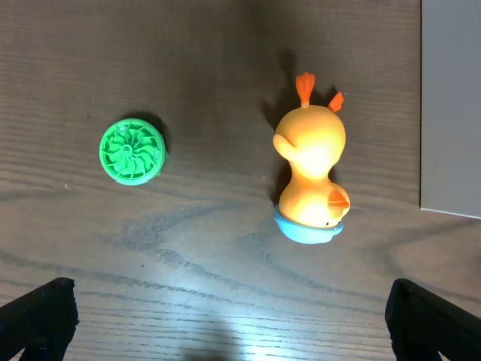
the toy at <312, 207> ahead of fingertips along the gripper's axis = 0.13 m
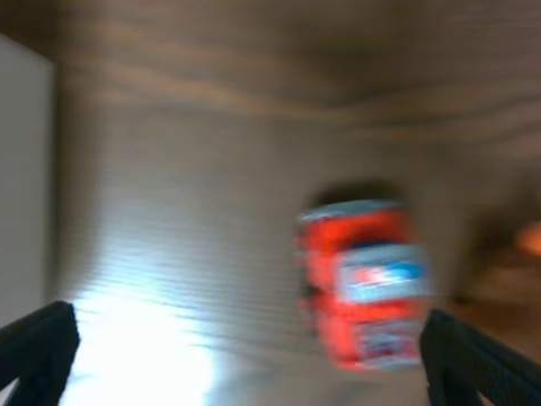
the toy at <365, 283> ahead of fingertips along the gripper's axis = 0.09 m
